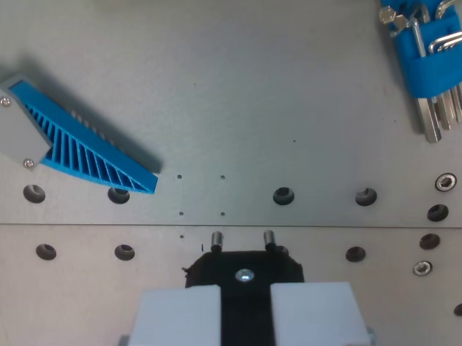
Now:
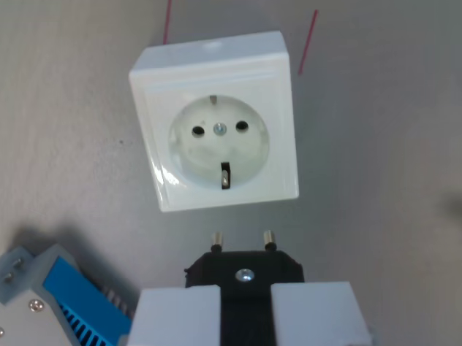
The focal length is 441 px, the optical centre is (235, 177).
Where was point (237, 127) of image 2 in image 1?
out of view
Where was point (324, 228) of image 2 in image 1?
[219, 16]
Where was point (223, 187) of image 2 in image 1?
out of view
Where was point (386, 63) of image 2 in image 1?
out of view
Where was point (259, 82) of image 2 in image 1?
out of view
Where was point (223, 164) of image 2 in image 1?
out of view
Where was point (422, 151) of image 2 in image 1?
out of view
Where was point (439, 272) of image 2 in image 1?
[324, 39]
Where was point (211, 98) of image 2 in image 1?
out of view
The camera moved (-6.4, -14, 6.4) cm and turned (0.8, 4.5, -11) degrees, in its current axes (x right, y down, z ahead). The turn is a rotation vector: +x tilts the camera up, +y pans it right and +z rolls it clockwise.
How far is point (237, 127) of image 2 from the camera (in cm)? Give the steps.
In image 1: out of view, so can't triangulate
Depth ≈ 18.7 cm
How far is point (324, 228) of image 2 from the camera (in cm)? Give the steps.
In image 1: (219, 16)
Lens distortion: small
Corrected for the turn = (219, 16) rotated by (-0.8, -4.5, 11) degrees = (215, 19)
Parallax in y = 19 - 228 = -209 px
Pixels from centre = 19 - 177 = -158 px
Depth = (focal length × move down - pixels from centre × move ahead) / parallax = (441 × (-14) - (-158) × 6.4) / (-209) = (-6174 - (-1011.2)) / (-209) = -5162.8 / (-209) = 24.7 cm
